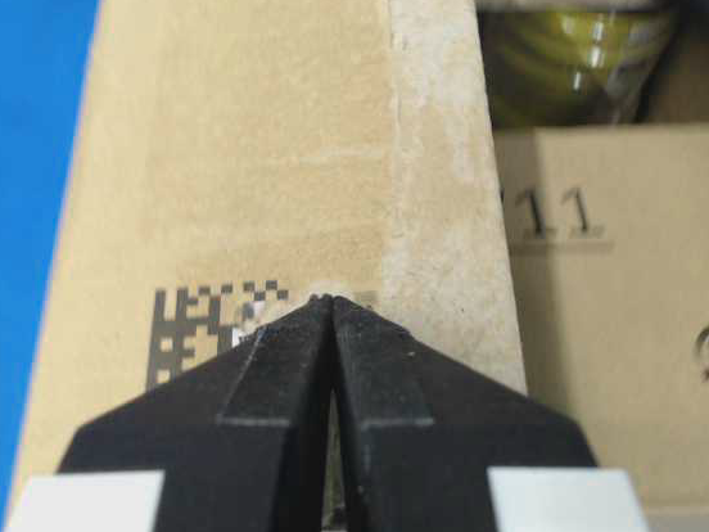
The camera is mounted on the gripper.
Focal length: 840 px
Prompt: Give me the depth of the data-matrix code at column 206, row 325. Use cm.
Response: 18.2 cm

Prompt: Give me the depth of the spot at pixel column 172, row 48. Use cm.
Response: 22.9 cm

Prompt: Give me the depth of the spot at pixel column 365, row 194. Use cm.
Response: 19.4 cm

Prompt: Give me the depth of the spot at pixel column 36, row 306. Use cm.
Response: 35.3 cm

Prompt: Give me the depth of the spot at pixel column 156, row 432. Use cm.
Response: 9.5 cm

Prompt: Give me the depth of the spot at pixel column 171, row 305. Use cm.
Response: 18.6 cm

